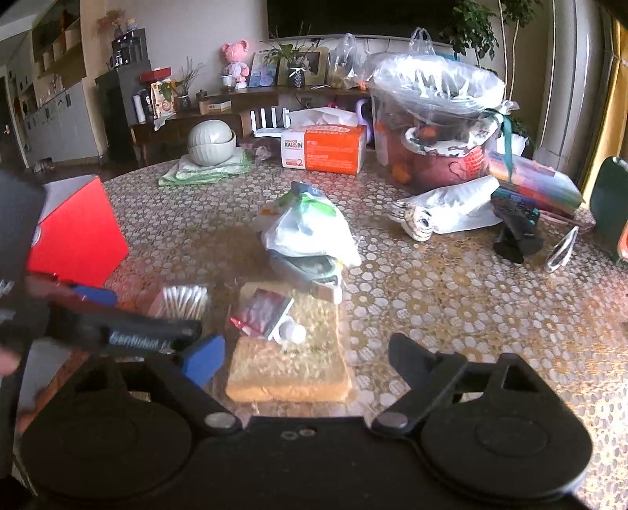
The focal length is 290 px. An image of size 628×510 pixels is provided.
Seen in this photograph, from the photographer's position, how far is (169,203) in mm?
422

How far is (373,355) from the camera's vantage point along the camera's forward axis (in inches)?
8.39

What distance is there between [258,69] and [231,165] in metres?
1.70

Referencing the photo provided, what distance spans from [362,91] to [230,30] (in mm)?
1172

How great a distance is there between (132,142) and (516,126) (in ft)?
9.27

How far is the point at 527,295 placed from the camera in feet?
0.81

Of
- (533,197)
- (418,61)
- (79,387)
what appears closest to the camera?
(79,387)

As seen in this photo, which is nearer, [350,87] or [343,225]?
[343,225]

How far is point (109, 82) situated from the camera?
67.54 inches

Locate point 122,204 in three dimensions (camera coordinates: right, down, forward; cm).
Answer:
(-33.5, -11.5, 44.4)

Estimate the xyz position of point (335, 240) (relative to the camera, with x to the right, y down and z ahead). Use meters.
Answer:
(0.021, -0.021, 0.222)

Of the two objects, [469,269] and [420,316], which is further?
[469,269]

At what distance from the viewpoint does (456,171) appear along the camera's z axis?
0.37 meters

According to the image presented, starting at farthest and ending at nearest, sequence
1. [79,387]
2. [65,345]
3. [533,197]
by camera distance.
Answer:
[533,197] > [65,345] > [79,387]

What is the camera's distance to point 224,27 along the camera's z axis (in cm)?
153.3

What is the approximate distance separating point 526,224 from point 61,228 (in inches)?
20.34

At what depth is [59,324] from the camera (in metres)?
0.10

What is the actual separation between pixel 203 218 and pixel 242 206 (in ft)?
0.19

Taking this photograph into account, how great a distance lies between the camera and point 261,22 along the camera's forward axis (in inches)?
56.88

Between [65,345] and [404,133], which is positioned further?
[404,133]

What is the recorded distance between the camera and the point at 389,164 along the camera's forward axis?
1.448 feet

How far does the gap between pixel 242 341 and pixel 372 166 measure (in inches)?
15.66

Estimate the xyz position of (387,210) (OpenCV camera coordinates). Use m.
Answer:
(0.105, -0.076, 0.372)
